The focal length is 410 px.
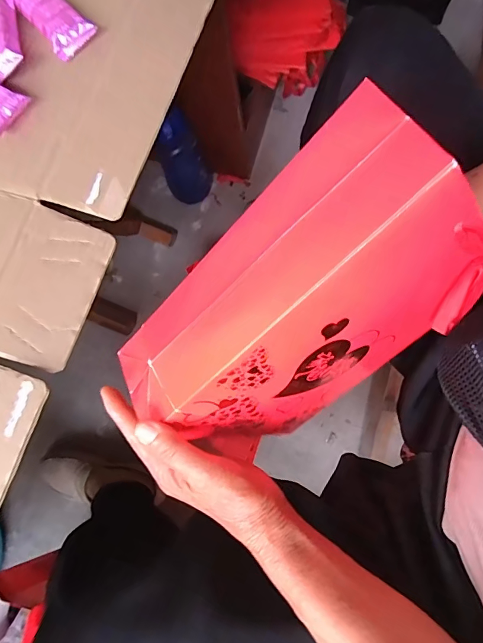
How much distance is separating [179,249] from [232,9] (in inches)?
16.90

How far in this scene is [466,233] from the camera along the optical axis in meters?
0.236

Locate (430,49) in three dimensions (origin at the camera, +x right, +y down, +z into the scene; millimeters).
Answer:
(166, -236, 364)

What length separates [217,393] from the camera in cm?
27.5

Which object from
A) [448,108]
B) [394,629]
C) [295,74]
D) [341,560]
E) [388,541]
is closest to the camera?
[394,629]

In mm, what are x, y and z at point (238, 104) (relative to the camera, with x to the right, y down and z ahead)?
(-2, -382, 760)

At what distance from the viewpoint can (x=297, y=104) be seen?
37.87 inches

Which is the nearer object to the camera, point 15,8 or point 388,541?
point 388,541

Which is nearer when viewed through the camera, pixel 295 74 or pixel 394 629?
pixel 394 629

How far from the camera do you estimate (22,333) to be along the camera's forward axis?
36.4 cm

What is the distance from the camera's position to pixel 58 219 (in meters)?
0.387

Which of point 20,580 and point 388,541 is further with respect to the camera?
point 20,580

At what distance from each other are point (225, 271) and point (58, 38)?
315 millimetres

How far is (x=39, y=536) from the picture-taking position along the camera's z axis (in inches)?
29.67

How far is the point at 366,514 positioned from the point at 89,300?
31.5cm

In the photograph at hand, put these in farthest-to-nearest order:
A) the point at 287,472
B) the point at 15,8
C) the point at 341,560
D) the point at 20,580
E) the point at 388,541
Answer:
the point at 287,472
the point at 20,580
the point at 15,8
the point at 388,541
the point at 341,560

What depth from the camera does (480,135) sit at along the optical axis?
1.263ft

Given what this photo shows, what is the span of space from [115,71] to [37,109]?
3.20 inches

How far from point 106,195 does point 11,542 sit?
0.691m

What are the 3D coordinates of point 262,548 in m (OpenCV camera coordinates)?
(0.015, 0.158, 0.274)

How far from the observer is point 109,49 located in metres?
0.423

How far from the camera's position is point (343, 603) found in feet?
0.841

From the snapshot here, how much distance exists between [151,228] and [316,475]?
58.7 centimetres
